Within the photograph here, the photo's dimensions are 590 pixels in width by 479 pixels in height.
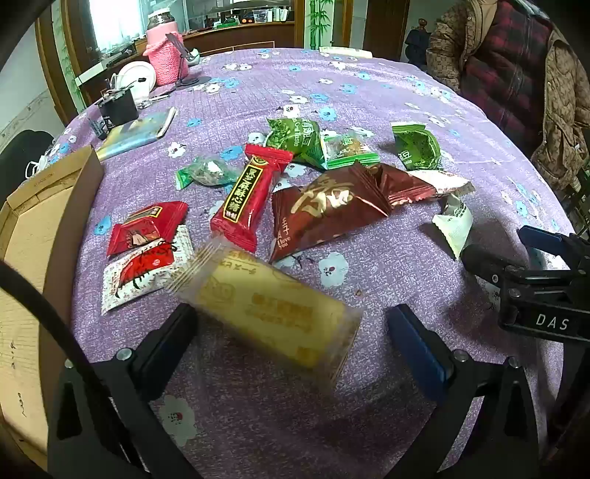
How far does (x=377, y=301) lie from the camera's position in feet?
0.37

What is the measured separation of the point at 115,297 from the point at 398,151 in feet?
0.82

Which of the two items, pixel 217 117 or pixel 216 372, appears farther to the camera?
pixel 217 117

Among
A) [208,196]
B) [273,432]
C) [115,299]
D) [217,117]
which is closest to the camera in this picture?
[273,432]

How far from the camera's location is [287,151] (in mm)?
143

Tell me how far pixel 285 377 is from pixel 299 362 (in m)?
0.01

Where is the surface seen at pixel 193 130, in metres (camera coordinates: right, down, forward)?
(-0.107, -0.122, 0.207)

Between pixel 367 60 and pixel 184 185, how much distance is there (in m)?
0.57

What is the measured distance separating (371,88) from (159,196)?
35.2 centimetres

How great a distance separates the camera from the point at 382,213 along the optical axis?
0.10 m

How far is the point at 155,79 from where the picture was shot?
312 millimetres

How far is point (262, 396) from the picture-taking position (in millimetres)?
85

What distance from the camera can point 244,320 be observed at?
0.10 meters

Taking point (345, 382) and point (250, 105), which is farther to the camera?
point (250, 105)

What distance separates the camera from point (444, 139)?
0.22 meters

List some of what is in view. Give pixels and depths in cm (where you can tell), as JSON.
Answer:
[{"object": "brown foil packet", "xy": [328, 210], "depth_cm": 10.3}, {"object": "pink knitted jar cover", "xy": [166, 55]}, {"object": "open cardboard box", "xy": [40, 235]}, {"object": "quilted jacket", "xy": [560, 116]}, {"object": "yellow cake packet", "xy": [273, 313], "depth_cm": 9.7}, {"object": "booklet", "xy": [136, 133], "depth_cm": 21.0}]

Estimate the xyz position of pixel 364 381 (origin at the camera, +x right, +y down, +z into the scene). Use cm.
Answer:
(3.4, 6.6, 8.9)

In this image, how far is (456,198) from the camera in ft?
0.45
